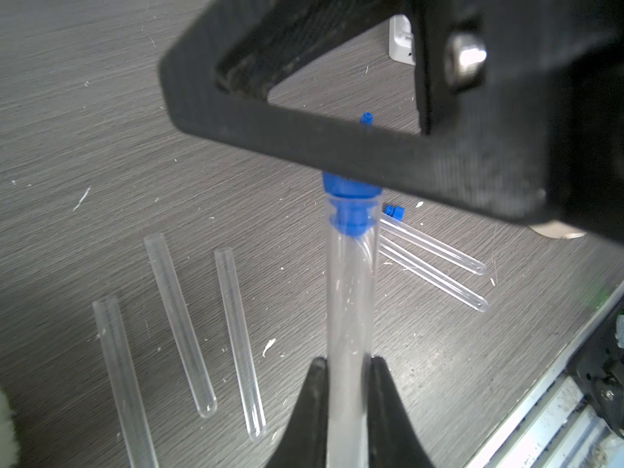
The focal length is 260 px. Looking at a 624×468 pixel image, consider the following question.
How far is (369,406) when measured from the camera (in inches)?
3.00

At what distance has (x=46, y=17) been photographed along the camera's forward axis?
1.053 feet

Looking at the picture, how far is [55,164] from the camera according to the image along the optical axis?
0.896ft

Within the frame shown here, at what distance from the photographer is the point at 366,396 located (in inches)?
3.44

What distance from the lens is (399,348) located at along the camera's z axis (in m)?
0.250

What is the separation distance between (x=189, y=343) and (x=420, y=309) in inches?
8.55

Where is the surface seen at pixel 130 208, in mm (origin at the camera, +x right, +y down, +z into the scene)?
(-169, -23, 268)

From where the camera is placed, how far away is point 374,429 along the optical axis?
6.5 centimetres

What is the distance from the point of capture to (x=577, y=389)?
252 mm

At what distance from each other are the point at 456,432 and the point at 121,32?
0.537m

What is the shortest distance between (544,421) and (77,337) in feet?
1.412

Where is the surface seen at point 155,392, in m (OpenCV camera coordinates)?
(-0.122, 0.118, 0.227)

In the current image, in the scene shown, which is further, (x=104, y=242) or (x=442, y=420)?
(x=104, y=242)

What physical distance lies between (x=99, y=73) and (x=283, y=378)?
13.93 inches

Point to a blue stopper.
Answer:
(348, 214)

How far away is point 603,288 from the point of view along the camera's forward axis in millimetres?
288

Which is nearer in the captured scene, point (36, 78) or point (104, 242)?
point (104, 242)

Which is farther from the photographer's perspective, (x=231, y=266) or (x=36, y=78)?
(x=36, y=78)

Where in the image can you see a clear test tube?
[350, 292]
